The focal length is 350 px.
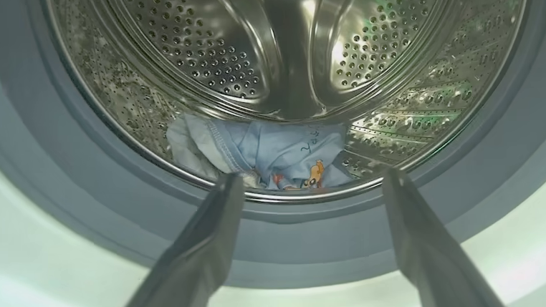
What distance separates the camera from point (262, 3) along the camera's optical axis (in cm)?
44.9

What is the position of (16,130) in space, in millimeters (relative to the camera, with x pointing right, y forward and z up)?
(-114, 170, 11)

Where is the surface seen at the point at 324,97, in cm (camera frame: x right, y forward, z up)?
(7.7, 53.8, 8.5)

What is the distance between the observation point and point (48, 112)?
0.192 metres

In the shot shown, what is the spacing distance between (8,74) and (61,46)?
53 millimetres

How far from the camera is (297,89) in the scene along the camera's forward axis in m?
0.530

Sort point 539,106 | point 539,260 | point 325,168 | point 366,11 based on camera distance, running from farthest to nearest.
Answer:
point 366,11 → point 325,168 → point 539,260 → point 539,106

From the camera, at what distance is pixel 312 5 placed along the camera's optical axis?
1.476ft

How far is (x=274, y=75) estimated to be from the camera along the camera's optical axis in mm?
515

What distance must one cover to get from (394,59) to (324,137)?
0.219 meters

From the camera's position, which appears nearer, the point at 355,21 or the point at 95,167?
the point at 95,167

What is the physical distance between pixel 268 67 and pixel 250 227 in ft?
0.946

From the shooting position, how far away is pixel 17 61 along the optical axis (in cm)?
16.8

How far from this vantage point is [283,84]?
52.4cm

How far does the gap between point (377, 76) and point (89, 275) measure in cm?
43.0

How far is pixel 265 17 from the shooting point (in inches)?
18.18

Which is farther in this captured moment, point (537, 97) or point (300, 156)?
point (300, 156)

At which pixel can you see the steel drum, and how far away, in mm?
(287, 11), 456 mm
